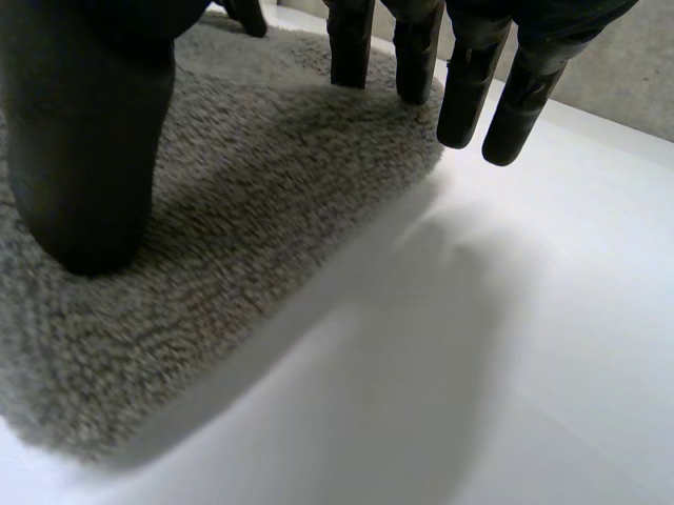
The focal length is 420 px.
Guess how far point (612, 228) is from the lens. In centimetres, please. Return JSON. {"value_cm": 28.5}
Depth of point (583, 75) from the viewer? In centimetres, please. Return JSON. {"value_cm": 53.9}
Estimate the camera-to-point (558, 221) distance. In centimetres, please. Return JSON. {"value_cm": 27.9}
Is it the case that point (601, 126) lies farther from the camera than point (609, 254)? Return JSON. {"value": true}
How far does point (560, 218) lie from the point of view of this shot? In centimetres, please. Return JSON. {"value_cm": 28.3}
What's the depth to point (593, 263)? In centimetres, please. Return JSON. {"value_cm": 24.9}
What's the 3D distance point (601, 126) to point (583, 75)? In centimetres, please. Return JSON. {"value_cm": 9.8}
